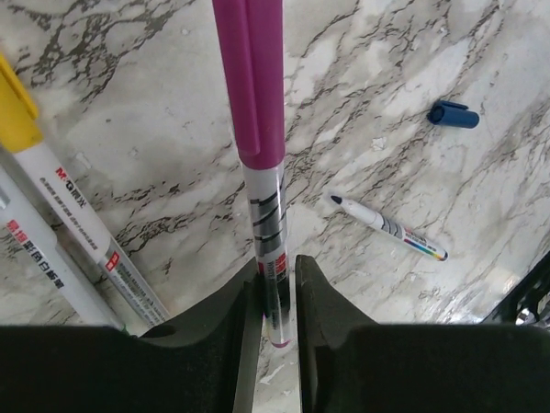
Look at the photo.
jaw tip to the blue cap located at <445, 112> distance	5 in
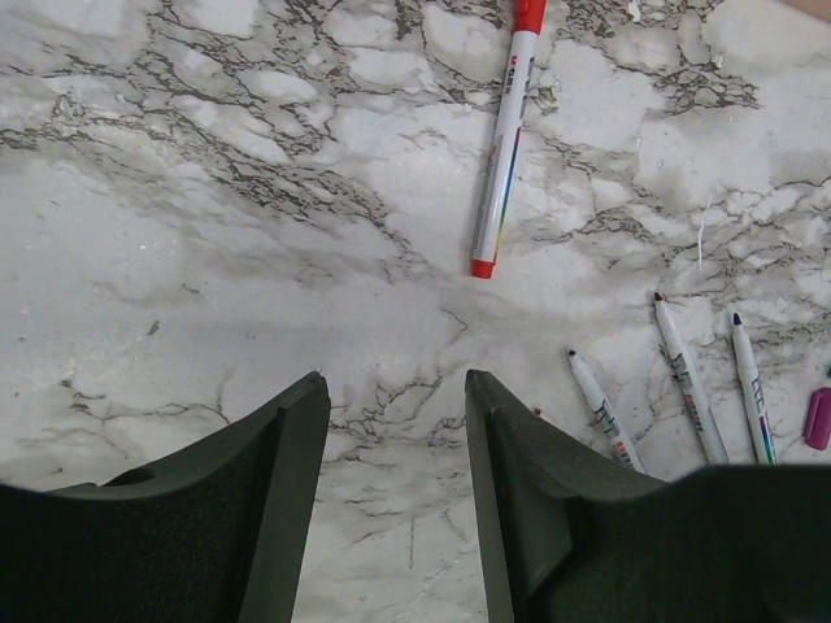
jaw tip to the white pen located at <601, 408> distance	6 in
